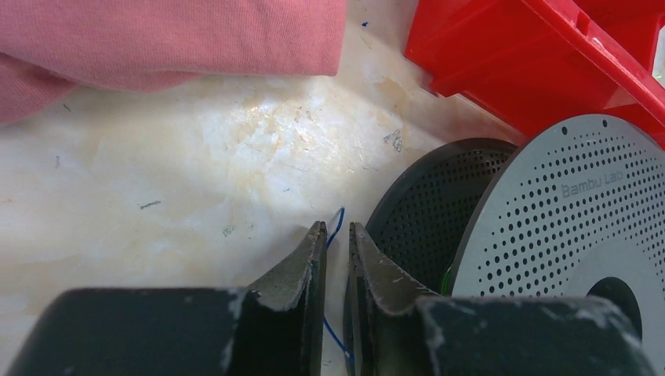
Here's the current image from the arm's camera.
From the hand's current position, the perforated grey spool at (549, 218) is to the right.
